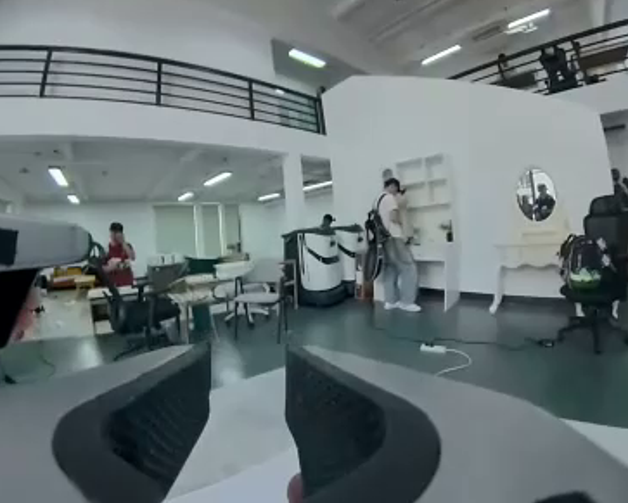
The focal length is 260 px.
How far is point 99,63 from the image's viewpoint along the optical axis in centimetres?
193.0

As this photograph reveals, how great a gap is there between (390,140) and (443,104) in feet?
2.804

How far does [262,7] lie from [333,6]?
6.095ft

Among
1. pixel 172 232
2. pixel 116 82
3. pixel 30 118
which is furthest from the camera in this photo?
pixel 172 232

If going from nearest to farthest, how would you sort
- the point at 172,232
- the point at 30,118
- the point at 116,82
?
the point at 30,118 < the point at 116,82 < the point at 172,232

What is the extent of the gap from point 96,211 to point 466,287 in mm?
7760

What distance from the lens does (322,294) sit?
10.742 ft

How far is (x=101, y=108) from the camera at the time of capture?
6.266ft

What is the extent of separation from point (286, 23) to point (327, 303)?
4.840m

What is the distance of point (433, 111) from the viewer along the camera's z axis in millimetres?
3017

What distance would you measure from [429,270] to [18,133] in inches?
198.15

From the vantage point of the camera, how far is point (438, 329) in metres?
2.428

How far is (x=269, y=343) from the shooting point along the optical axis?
2318 millimetres

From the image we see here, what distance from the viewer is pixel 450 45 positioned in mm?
5457

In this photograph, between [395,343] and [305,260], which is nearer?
[395,343]

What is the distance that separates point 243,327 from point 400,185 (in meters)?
2.656

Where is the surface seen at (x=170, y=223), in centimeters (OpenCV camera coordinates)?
(-388.9, -71.1, 635.2)

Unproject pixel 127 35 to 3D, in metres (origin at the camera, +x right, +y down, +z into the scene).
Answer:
(-2.300, -2.848, 2.128)

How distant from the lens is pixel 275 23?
11.802ft

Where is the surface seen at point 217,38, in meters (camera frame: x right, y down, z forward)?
(-1.322, -3.257, 3.011)

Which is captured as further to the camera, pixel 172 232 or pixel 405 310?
pixel 172 232

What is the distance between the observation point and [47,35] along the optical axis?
142.1cm

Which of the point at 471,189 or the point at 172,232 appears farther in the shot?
the point at 172,232
